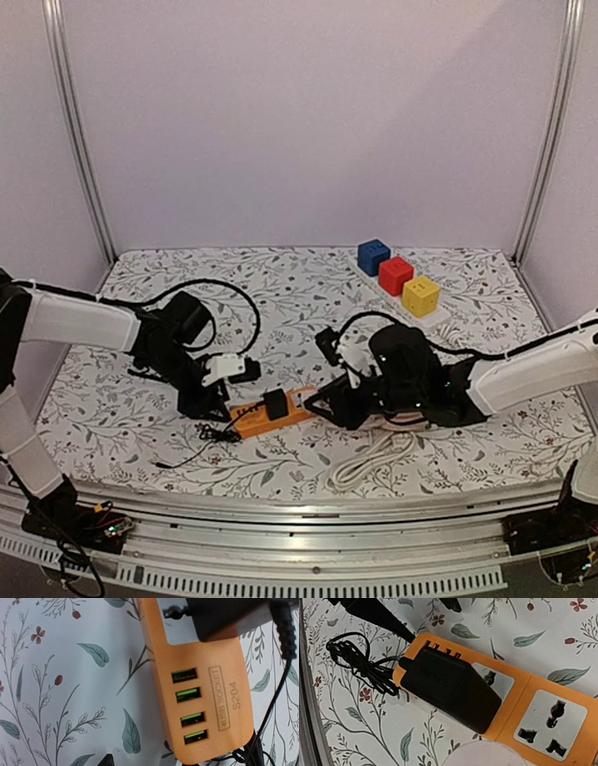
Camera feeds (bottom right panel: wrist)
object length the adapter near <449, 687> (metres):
0.06
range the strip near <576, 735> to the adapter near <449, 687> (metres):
0.07
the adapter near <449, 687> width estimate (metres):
0.03
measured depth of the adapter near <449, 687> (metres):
0.13
